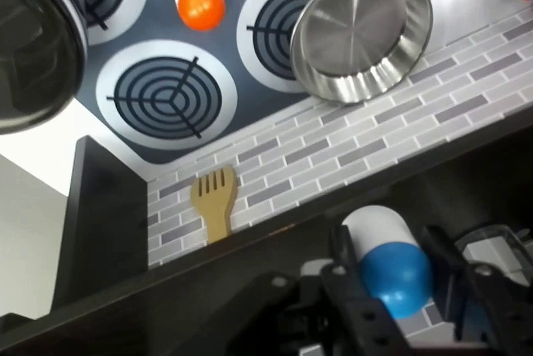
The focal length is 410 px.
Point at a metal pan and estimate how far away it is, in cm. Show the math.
Location: (358, 41)
Edges: (290, 51), (423, 51)
Span in pixels = 423 - 290 = 133 px
Real span ≈ 11.9 cm
Depth = focal length * real span / span in pixels = 410 * 11.9 / 133 = 36.7 cm
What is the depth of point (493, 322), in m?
0.095
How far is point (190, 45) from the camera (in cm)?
33.4
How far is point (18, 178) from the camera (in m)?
0.653
